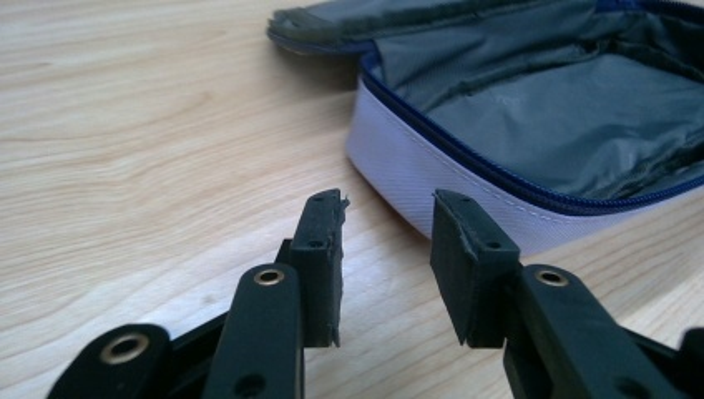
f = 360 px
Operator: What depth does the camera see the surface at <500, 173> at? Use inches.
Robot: Roughly 4.0 in.
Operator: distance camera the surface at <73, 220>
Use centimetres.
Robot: Roughly 14.1 cm from the viewpoint.
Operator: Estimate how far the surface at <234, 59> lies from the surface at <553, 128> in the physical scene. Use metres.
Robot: About 0.184 m apart.
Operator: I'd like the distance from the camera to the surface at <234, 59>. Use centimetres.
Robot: It's about 21.6 cm away.
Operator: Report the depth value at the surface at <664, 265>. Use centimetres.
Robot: I'd estimate 14.9 cm.
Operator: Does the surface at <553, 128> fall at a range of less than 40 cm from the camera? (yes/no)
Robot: yes
